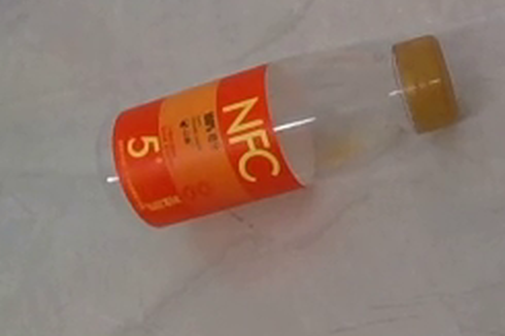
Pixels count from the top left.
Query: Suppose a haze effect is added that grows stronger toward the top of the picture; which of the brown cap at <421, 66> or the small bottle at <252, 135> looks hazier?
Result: the brown cap
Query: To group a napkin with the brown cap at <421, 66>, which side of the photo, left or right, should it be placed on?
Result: right
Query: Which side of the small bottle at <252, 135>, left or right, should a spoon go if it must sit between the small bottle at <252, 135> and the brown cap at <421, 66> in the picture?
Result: right
